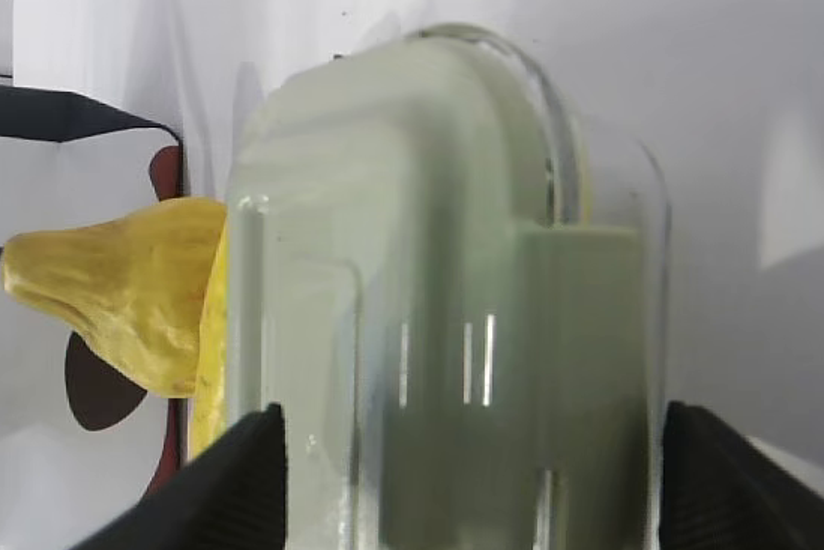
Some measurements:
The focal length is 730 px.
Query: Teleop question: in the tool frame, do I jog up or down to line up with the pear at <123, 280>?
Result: down
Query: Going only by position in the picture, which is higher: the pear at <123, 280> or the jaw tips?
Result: the pear at <123, 280>
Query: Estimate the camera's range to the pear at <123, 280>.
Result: 0.245 metres
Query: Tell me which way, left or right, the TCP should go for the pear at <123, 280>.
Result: left
